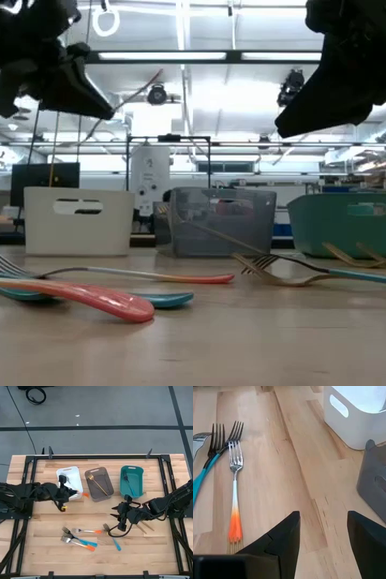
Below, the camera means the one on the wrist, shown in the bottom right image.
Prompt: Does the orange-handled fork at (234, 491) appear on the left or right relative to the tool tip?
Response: left

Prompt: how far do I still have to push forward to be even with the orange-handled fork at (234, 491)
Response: 5.9 inches

